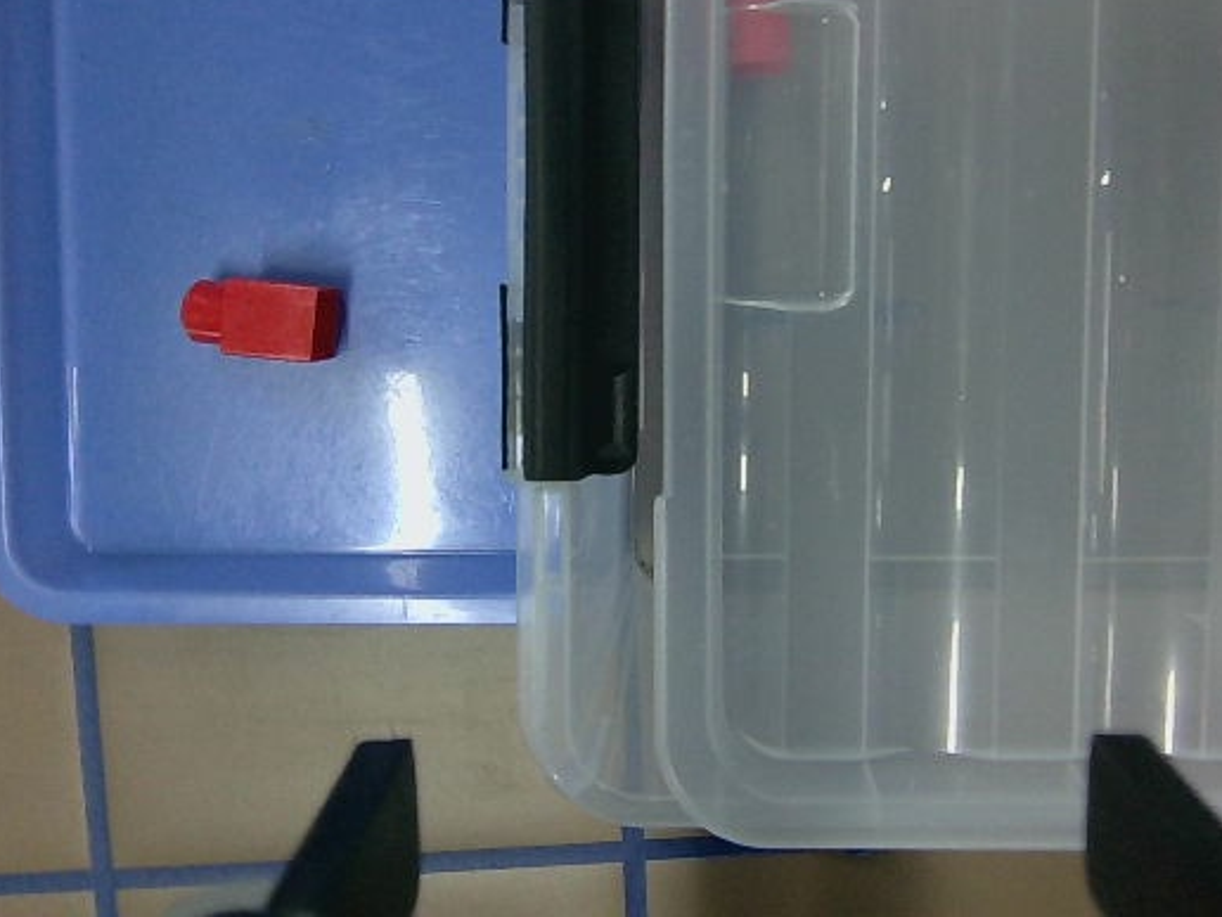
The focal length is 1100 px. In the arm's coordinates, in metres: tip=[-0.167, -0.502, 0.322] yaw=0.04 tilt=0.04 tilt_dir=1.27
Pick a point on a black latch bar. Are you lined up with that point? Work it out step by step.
Black latch bar: at (579, 162)
Going straight down, the gripper lands at: (692, 436)
Error right in the picture ≈ -0.036 m
Error up in the picture ≈ 0.102 m
Picture right, in the arm's axes = (cos(yaw), sin(yaw)) = (cos(0.04), sin(0.04)) = (0.999, 0.040)
Picture up, in the arm's axes = (-sin(yaw), cos(yaw)) = (-0.040, 0.999)
Move = error right · picture right + error up · picture up = -0.036 · (0.999, 0.040) + 0.102 · (-0.040, 0.999) = (-0.040, 0.100) m
Goal = tip + move = (-0.167, -0.502) + (-0.040, 0.100) = (-0.207, -0.402) m
Distance to move = √((-0.040)² + 0.100²) = 0.108 m
Lined up (within 0.02 m)? 0.108 ≥ 0.02, so no
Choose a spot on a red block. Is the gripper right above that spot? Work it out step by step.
Red block: at (261, 316)
Going straight down, the gripper lands at: (692, 436)
Error right in the picture ≈ -0.178 m
Error up in the picture ≈ 0.055 m
Picture right, in the arm's axes = (cos(yaw), sin(yaw)) = (cos(0.04), sin(0.04)) = (0.999, 0.040)
Picture up, in the arm's axes = (-sin(yaw), cos(yaw)) = (-0.040, 0.999)
Move = error right · picture right + error up · picture up = -0.178 · (0.999, 0.040) + 0.055 · (-0.040, 0.999) = (-0.180, 0.048) m
Goal = tip + move = (-0.167, -0.502) + (-0.180, 0.048) = (-0.347, -0.454) m
Distance to move = √((-0.180)² + 0.048²) = 0.186 m
Lined up (within 0.02 m)? 0.186 ≥ 0.02, so no
